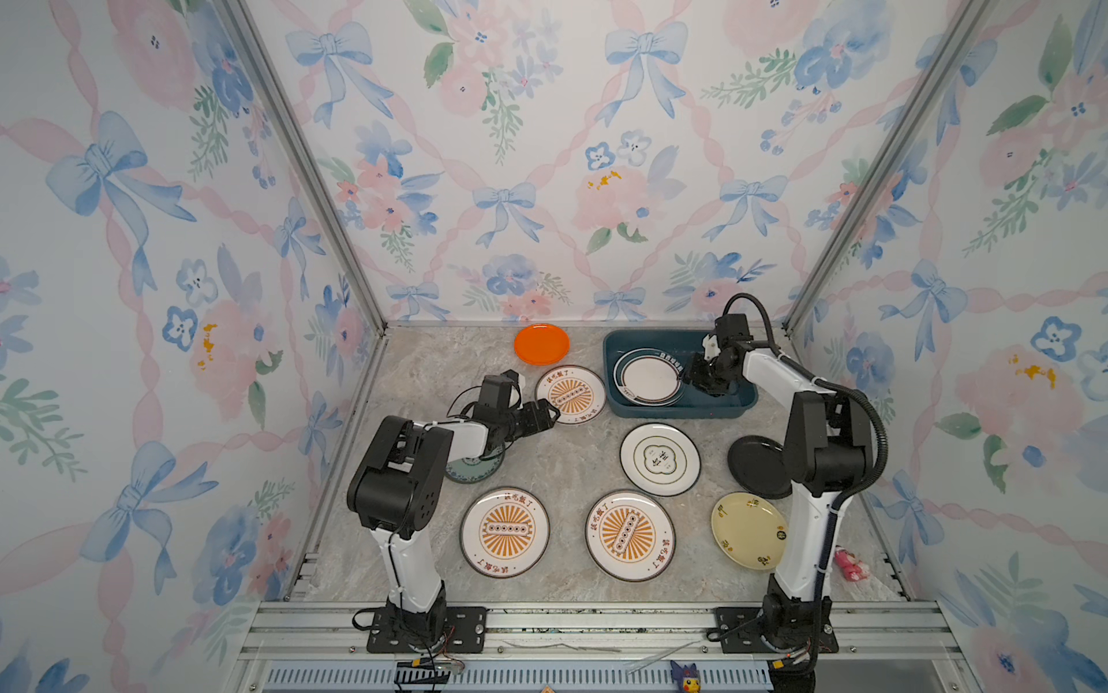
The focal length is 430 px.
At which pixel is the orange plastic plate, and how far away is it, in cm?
(537, 344), 118.3 cm
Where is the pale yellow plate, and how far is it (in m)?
(750, 531), 0.862 m
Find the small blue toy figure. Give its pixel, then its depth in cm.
(688, 677), 68.8 cm
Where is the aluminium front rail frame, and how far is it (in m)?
(531, 647), 0.741 m
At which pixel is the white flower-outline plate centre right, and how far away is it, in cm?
(657, 459), 96.3 cm
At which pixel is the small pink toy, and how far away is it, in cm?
(854, 570), 79.3 cm
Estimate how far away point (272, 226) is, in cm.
82.1
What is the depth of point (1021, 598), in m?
0.647
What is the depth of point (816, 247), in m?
1.068
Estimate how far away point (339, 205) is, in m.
0.986
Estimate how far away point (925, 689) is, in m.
0.722
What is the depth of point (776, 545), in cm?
84.6
